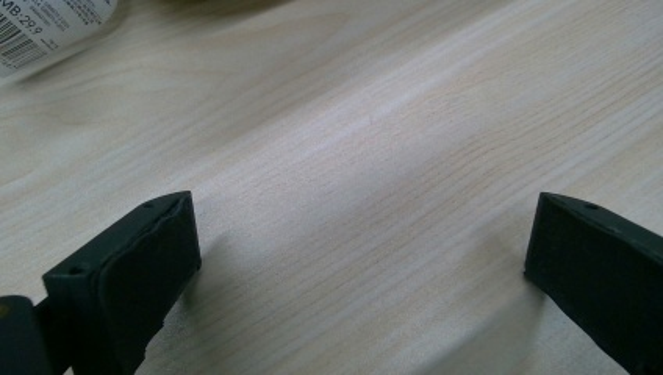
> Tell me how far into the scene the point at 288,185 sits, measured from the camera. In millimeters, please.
108 millimeters.
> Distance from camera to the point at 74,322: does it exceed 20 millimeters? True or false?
True.
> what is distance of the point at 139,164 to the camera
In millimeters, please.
112 millimeters.
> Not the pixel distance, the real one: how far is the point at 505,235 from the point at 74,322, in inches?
4.1 inches.
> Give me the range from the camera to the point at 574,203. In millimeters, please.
75 millimeters.
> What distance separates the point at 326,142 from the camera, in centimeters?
11.5 centimeters.
